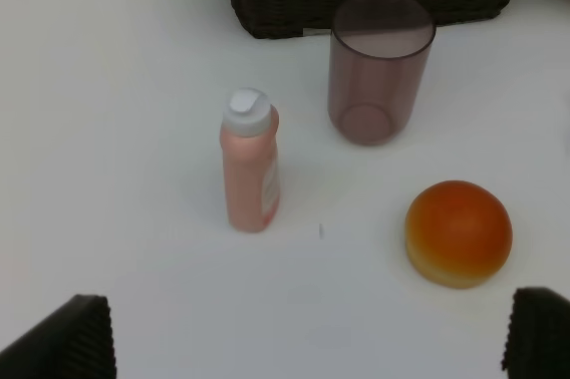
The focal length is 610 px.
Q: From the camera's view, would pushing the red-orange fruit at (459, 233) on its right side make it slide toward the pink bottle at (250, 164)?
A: Yes
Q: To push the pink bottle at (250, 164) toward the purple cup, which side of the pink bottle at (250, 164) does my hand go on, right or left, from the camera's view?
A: Left
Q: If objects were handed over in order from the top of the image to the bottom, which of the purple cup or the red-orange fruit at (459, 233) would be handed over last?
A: The red-orange fruit
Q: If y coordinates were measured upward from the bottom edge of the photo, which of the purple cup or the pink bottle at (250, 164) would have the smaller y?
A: The pink bottle
